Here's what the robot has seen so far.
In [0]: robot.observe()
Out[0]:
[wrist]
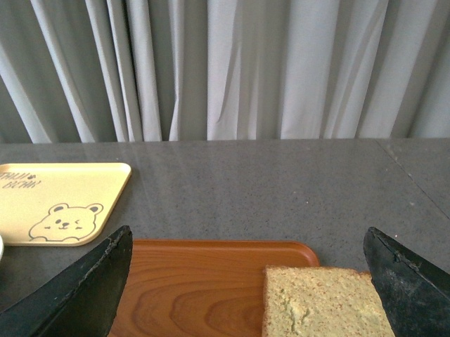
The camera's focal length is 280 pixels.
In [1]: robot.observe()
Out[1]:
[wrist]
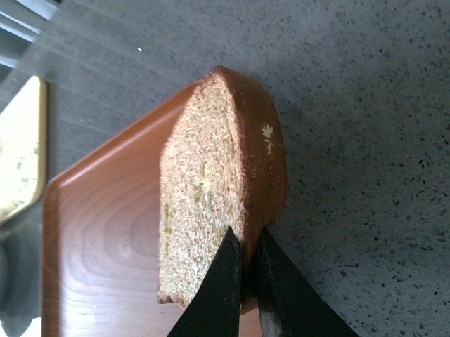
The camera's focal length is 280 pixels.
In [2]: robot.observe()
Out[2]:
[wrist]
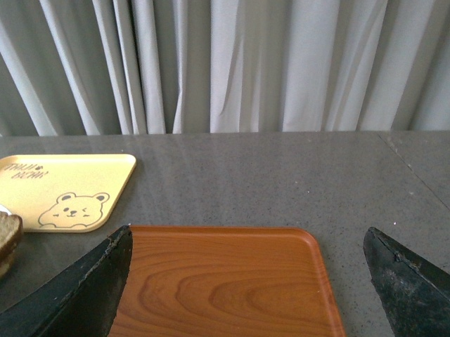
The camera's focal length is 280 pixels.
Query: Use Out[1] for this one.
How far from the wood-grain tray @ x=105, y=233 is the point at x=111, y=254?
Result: I'd say 1.0 inches.
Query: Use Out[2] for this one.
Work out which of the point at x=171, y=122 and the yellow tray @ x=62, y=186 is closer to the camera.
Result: That's the yellow tray @ x=62, y=186.
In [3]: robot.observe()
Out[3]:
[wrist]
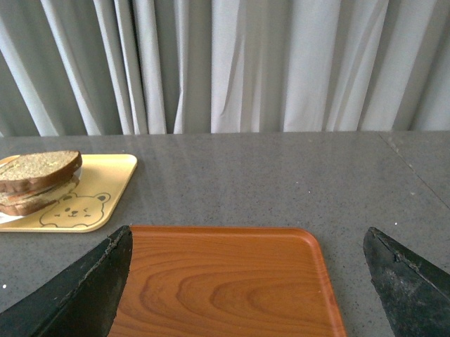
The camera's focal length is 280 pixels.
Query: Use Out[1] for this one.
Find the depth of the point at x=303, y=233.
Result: Depth: 6.8 inches.
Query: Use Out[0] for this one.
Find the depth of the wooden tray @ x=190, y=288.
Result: Close to 14.1 inches.
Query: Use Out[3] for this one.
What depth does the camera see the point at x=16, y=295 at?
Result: It's about 13.8 inches away.
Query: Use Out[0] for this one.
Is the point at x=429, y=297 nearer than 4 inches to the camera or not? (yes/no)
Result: yes
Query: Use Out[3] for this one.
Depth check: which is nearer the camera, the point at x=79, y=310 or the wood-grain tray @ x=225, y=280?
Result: The point at x=79, y=310 sits closer.
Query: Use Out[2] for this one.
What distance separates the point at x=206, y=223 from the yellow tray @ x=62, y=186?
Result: Around 12.0 inches.
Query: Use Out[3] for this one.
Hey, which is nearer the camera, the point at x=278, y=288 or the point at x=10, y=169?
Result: Should be the point at x=278, y=288.
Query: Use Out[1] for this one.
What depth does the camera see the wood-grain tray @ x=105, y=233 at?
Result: Estimated at 11.5 inches.
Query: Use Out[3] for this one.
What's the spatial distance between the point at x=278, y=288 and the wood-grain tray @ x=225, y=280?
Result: Best guess: 2.6 inches.
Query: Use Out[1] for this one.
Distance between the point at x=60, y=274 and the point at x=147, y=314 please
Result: The distance is about 6.3 inches.
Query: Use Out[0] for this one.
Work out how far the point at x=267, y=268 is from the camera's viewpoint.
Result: Depth: 14.6 inches.
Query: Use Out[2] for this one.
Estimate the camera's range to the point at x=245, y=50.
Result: It's 23.0 inches away.
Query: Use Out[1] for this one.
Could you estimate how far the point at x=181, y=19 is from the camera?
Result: Looks like 11.3 inches.
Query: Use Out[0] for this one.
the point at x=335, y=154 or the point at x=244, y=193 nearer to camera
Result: The point at x=244, y=193.
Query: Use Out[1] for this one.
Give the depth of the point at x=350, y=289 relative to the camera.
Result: 6.1 inches, roughly.
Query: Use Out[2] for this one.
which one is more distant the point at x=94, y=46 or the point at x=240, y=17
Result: Probably the point at x=94, y=46.
